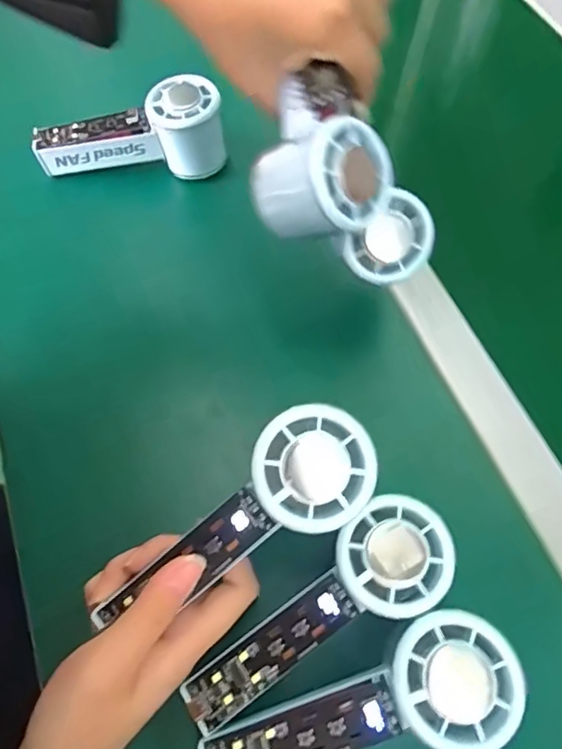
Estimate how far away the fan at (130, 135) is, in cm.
42.3
